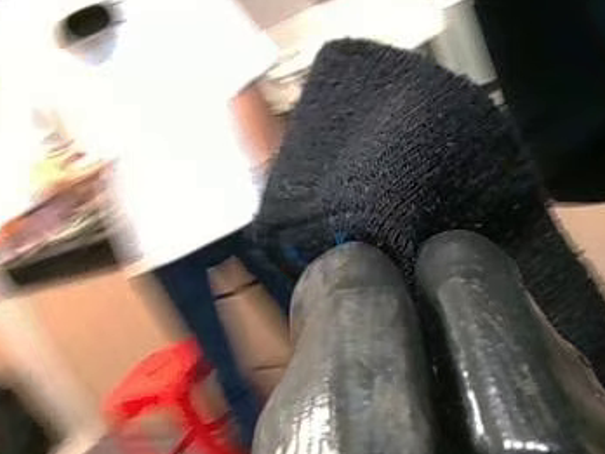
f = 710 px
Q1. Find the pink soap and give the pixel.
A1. The camera can't see the pink soap from here.

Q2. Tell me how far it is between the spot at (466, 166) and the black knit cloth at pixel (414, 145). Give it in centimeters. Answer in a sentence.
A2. That's roughly 0.8 cm.

